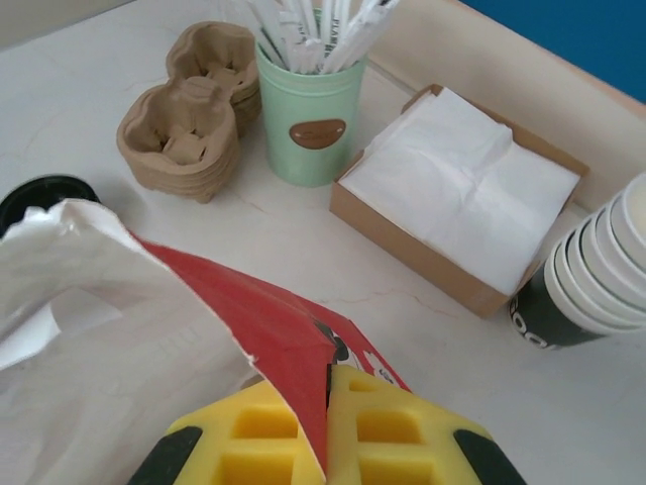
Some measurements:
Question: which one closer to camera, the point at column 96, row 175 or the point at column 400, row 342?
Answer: The point at column 400, row 342

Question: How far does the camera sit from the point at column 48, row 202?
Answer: About 402 millimetres

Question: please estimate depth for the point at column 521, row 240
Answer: About 406 millimetres

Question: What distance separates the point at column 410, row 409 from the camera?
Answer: About 69 millimetres

